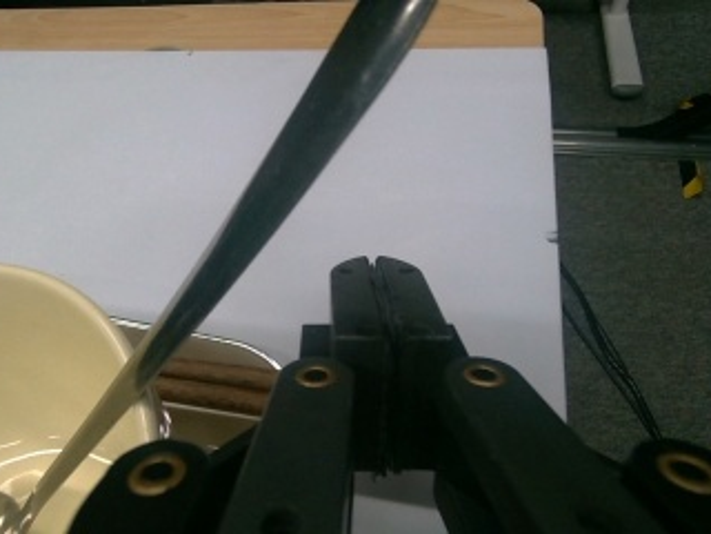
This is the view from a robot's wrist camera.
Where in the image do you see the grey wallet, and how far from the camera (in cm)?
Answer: Not in the image.
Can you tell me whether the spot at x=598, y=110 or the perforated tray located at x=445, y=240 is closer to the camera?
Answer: Perforated tray not visible.
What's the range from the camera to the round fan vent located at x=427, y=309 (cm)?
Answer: Not in frame.
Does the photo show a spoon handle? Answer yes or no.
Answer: Yes.
